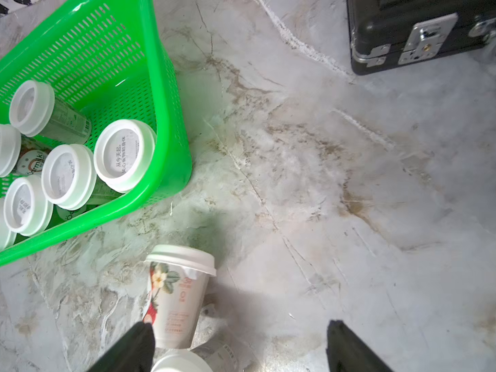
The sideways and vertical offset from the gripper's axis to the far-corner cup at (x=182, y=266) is 0.051 metres left and 0.046 metres down.
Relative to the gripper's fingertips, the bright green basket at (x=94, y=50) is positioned 0.205 metres left, 0.123 metres up and 0.306 metres forward.
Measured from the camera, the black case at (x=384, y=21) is 0.177 metres away.
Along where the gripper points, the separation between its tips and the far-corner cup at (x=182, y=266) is 0.090 metres.
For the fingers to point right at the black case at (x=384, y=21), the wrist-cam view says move up.
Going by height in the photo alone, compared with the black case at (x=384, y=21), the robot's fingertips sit lower.
